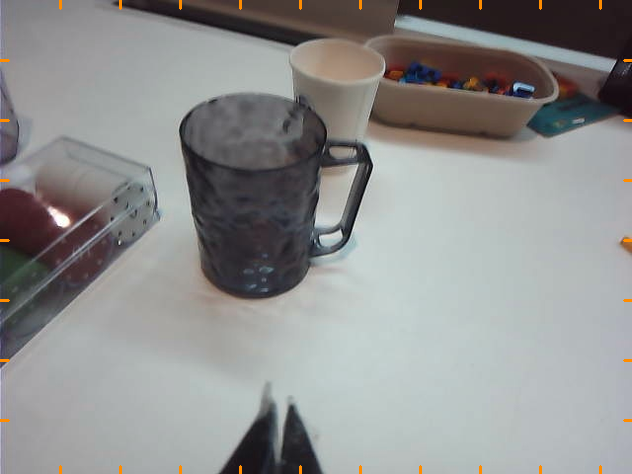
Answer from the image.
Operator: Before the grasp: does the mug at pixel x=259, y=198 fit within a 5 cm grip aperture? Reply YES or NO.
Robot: NO.
